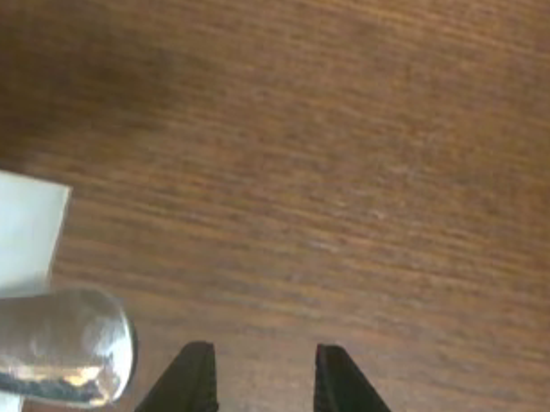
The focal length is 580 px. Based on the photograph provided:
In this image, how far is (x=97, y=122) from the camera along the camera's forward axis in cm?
15.7

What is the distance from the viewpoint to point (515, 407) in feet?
0.60

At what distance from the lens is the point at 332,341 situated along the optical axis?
0.17 m

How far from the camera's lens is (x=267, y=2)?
0.17 metres

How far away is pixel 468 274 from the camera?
0.586 feet

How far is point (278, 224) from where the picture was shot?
16.7 cm

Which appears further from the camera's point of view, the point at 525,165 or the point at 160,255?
the point at 525,165

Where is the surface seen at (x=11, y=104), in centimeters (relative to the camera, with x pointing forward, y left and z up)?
(15.3, 7.1, 2.7)

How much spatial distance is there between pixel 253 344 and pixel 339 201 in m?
0.05

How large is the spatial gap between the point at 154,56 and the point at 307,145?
50 mm

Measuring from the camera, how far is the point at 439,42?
176 mm

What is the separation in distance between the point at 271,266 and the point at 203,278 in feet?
0.06

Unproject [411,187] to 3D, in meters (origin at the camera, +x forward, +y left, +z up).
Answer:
(0.175, -0.040, 0.006)

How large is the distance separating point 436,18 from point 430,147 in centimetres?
4.0

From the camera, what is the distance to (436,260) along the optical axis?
0.579 feet

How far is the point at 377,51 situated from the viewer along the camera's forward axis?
0.17m

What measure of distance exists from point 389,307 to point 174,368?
10.2 cm

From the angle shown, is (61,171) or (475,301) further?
(475,301)

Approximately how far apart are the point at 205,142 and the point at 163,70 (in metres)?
0.02

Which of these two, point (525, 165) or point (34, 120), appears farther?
point (525, 165)

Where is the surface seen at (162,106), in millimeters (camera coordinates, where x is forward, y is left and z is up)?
(160, 32, 28)
